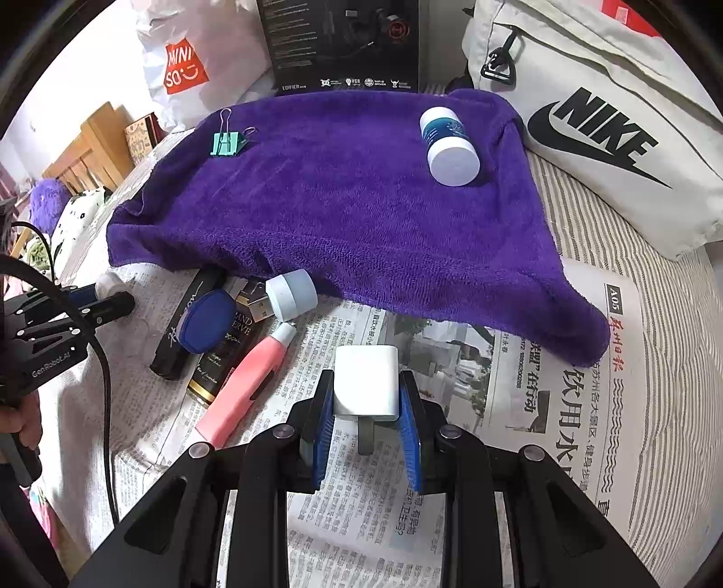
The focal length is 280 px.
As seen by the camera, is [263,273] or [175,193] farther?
[175,193]

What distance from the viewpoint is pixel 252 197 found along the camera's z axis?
0.194 metres

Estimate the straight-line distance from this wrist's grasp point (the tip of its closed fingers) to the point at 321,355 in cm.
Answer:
2.9

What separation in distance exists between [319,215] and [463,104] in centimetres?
17.7

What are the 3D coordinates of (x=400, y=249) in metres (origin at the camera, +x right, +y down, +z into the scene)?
(0.014, -0.025, 0.117)

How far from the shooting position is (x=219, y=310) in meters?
0.126

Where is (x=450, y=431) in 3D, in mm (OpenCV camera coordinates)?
(25, 37, 76)

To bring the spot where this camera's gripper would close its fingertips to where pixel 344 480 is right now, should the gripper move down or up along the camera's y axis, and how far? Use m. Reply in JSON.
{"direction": "down", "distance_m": 0.041}

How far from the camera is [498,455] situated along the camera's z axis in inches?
2.71

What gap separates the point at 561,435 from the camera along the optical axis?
0.345 feet

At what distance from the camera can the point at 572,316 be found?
10.2 centimetres

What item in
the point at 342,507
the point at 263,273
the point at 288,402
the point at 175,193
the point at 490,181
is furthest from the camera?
the point at 175,193

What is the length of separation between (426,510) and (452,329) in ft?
0.298

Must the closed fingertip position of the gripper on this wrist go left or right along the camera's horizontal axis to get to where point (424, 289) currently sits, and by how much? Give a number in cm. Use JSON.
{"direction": "right", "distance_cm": 2.4}

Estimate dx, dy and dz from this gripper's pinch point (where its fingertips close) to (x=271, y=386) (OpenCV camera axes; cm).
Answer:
(-5.0, 0.4, 0.2)

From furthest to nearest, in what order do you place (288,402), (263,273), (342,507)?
(263,273)
(288,402)
(342,507)

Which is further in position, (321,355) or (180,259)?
(180,259)

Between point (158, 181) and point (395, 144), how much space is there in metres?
0.233

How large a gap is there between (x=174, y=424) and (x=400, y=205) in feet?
0.646

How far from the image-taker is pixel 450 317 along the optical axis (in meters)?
0.136

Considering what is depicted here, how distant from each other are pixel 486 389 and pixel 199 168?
1.064 feet

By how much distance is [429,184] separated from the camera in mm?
183

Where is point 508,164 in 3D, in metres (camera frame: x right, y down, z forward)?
(0.102, -0.103, 0.163)

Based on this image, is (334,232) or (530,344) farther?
(334,232)

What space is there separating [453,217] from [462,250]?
0.092 feet

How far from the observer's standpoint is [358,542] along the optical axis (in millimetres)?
90

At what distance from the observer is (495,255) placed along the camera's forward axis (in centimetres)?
15.1
